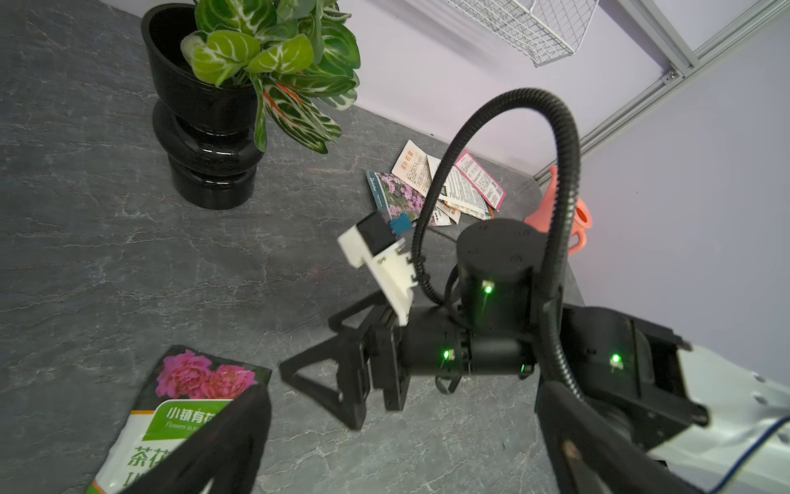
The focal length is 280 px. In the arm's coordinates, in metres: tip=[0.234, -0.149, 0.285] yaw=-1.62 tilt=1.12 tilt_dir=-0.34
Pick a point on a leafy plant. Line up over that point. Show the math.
Leafy plant: at (284, 56)
Going straight down, the gripper lands at: (267, 424)
Gap right in the image ≈ -0.070 m, after correcting for the viewing angle (in raw pixels, the point is right of the landing spot)
Gap up in the image ≈ 0.155 m
Image right, in the arm's axes = (cos(yaw), sin(yaw)) = (cos(-1.62), sin(-1.62)) = (-0.049, -0.999)
Image up, in the arm's axes = (-sin(yaw), cos(yaw)) = (0.999, -0.049)
Move = gap right × image right + gap up × image up = -0.070 × (-0.049, -0.999) + 0.155 × (0.999, -0.049) = (0.158, 0.062) m
Goal = tip + move = (0.234, -0.149) + (0.158, 0.062) = (0.392, -0.087) m
Distance to move = √(0.158² + 0.062²) = 0.170 m
Lined up to begin with (within 0.02 m)? 0.170 ≥ 0.02, so no
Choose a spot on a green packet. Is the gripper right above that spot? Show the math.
Green packet: at (171, 410)
Going straight down, the gripper lands at: (267, 424)
Gap right in the image ≈ -0.087 m
Gap up in the image ≈ 0.010 m
Image right, in the arm's axes = (cos(yaw), sin(yaw)) = (cos(-1.62), sin(-1.62)) = (-0.049, -0.999)
Image up, in the arm's axes = (-sin(yaw), cos(yaw)) = (0.999, -0.049)
Move = gap right × image right + gap up × image up = -0.087 × (-0.049, -0.999) + 0.010 × (0.999, -0.049) = (0.014, 0.086) m
Goal = tip + move = (0.234, -0.149) + (0.014, 0.086) = (0.248, -0.063) m
Distance to move = √(0.014² + 0.086²) = 0.087 m
Lined up (within 0.02 m)? 0.087 ≥ 0.02, so no
